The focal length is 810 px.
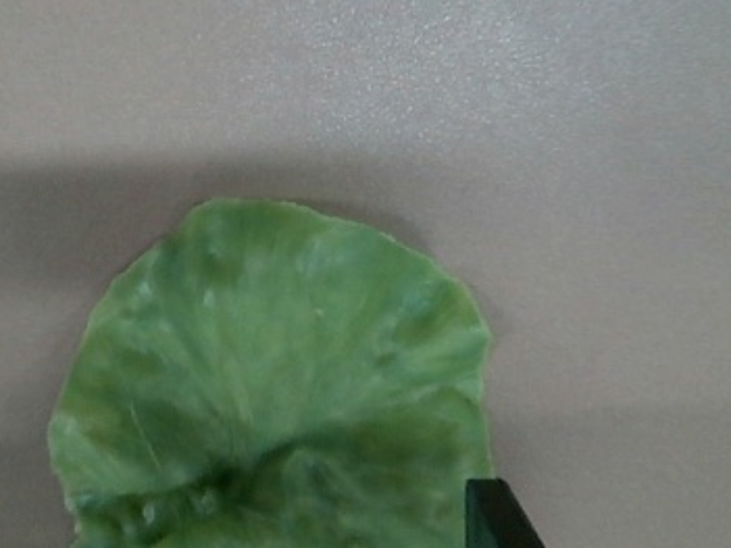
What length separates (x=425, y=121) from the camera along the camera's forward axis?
19.2 cm

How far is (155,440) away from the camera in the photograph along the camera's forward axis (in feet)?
0.61

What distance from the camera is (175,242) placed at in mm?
179

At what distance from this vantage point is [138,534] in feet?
0.61

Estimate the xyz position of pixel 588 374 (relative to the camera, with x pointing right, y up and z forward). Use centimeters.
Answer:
(5.4, -2.4, 20.8)

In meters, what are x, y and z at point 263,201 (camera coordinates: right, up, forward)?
(-0.023, 0.016, 0.176)

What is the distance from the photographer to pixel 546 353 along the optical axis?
206mm

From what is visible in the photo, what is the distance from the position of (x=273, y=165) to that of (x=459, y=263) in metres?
0.05

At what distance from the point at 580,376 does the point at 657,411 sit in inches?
0.84

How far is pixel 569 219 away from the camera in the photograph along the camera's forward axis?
0.20m

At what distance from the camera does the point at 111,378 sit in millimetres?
183

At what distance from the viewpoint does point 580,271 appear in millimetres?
202

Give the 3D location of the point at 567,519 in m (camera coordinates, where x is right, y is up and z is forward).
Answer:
(0.051, -0.062, 0.217)

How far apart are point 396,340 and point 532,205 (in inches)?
1.85

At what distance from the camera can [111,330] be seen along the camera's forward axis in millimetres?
182

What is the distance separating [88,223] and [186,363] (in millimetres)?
42

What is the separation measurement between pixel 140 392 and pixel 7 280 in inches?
1.76

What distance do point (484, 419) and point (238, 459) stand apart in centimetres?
5.8
